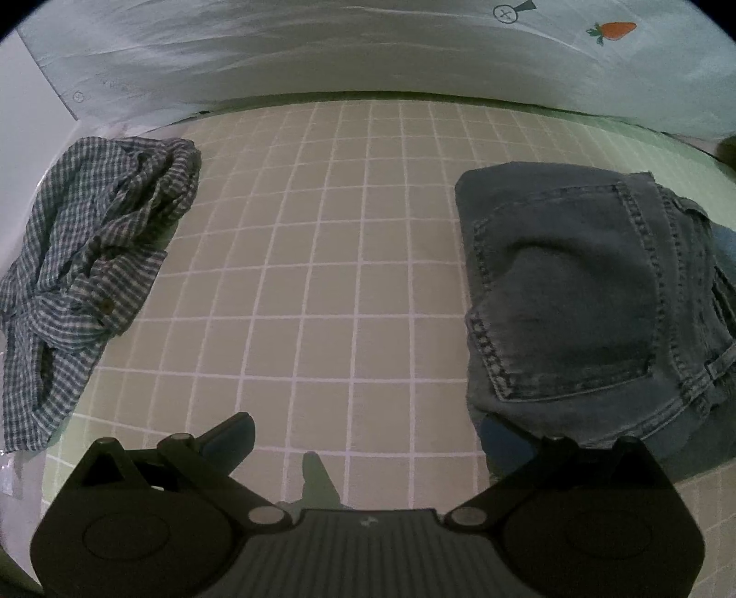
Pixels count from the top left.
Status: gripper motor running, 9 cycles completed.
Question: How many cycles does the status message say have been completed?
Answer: The status message says 9 cycles have been completed.

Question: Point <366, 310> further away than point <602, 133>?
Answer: No

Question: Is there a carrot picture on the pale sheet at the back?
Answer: Yes, there is.

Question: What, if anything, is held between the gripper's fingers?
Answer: Nothing is held between the gripper's fingers.

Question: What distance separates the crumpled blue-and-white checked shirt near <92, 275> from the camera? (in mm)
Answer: 235

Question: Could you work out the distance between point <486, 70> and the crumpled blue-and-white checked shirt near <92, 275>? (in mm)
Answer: 489

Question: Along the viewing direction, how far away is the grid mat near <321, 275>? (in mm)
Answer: 258

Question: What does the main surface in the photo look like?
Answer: It is a beige surface marked with a grid of pale lines.

